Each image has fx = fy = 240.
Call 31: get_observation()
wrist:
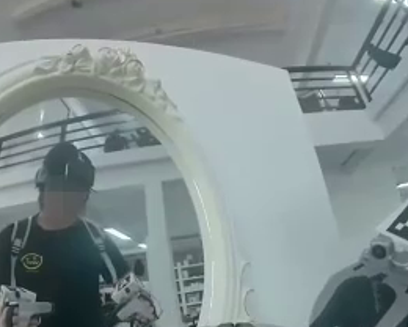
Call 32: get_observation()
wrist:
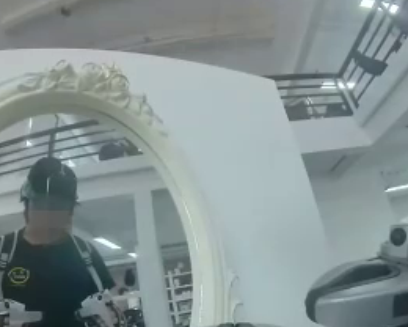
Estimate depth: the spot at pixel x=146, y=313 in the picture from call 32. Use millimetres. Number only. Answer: 386
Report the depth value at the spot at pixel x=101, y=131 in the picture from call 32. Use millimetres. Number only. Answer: 482
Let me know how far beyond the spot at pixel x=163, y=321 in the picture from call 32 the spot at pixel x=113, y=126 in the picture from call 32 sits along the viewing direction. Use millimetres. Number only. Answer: 95
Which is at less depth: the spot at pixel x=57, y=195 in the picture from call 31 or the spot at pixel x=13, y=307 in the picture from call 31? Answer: spot at pixel x=13, y=307 in the picture from call 31
